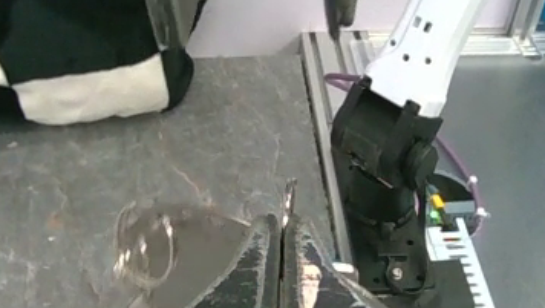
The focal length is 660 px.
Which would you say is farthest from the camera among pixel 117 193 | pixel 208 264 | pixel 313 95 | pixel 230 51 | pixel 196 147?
pixel 230 51

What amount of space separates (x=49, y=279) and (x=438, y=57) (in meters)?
0.386

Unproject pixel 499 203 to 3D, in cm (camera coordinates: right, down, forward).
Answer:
(23.2, 5.0, 66.8)

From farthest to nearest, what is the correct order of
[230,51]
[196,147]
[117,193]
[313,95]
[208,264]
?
1. [230,51]
2. [313,95]
3. [196,147]
4. [117,193]
5. [208,264]

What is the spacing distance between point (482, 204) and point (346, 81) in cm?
22.2

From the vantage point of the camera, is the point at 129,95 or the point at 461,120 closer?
the point at 129,95

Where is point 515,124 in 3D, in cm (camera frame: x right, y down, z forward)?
(28.0, -3.4, 75.4)

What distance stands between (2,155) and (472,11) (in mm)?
492

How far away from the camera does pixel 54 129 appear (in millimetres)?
732

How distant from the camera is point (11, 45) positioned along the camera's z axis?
0.627 m

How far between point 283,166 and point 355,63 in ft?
0.667

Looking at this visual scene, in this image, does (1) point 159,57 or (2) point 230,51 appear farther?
(2) point 230,51

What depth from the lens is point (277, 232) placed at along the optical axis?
0.447 feet

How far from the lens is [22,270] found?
23.65 inches

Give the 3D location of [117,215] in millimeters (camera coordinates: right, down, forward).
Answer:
(-150, 59, 648)

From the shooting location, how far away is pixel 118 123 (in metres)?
0.743

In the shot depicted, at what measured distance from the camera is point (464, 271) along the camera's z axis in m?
0.606

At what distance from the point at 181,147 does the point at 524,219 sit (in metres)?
0.362

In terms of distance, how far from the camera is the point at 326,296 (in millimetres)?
98

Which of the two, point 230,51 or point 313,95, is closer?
point 313,95

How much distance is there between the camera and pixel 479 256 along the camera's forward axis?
0.621 m

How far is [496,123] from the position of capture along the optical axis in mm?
757

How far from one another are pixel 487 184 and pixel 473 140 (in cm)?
6.9
